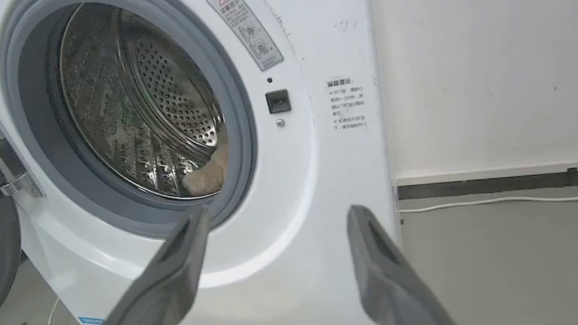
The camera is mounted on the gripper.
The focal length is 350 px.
Find the distance between pixel (x=503, y=279) and the camera. No need to be exact. 66 centimeters
What is the depth value of pixel (x=235, y=300)? No need to be exact. 48 centimeters
the depth at pixel (x=547, y=70)? No need to be exact. 75 centimeters
How far is pixel (x=547, y=70) from pixel (x=235, y=300)? No need to be exact. 77 centimeters
Between pixel (x=211, y=57) and pixel (x=541, y=222), how much farther out is the latter? No need to be exact. 43 centimeters
Who's closer to the camera, pixel (x=416, y=319) or pixel (x=458, y=25)? Pixel (x=416, y=319)
